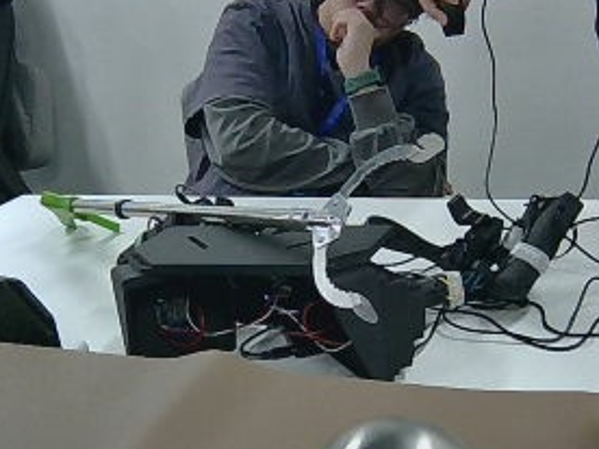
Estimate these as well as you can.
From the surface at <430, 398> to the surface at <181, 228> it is 43.6 centimetres.
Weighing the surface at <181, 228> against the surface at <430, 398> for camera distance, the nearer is the surface at <430, 398>.
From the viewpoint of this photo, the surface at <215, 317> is 100.3 centimetres away.
